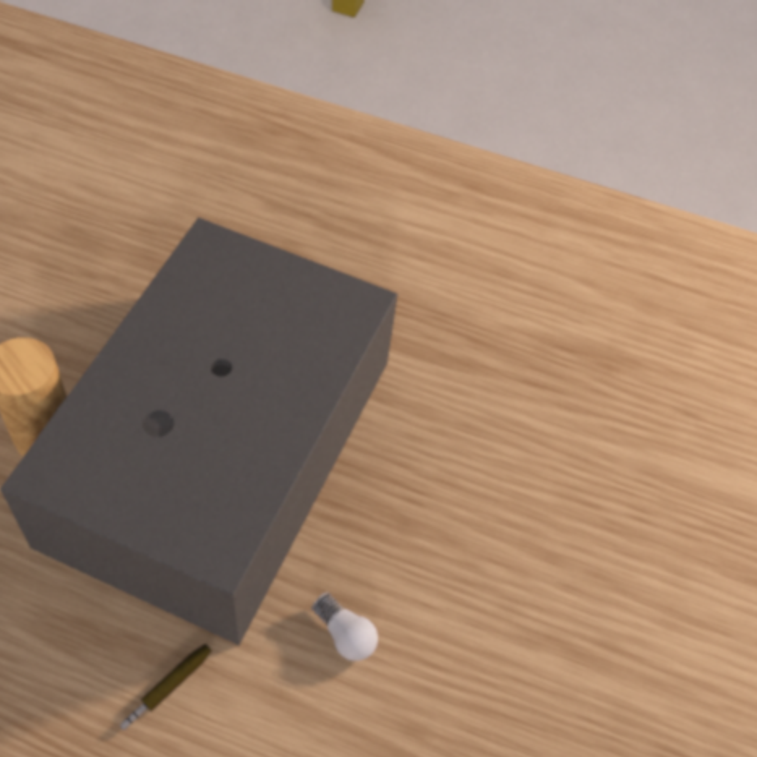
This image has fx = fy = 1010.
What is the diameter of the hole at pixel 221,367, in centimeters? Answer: 1.0 centimetres
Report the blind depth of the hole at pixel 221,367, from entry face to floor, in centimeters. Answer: 0.6 centimetres
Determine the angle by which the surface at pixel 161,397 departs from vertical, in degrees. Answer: 90°
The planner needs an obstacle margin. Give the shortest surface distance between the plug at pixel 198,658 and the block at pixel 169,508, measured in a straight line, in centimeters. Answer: 0.7 centimetres
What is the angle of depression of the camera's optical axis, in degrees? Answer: 56°
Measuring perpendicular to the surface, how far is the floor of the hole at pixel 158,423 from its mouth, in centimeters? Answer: 0.3 centimetres
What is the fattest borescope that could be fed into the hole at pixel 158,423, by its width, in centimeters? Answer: 1.4 centimetres
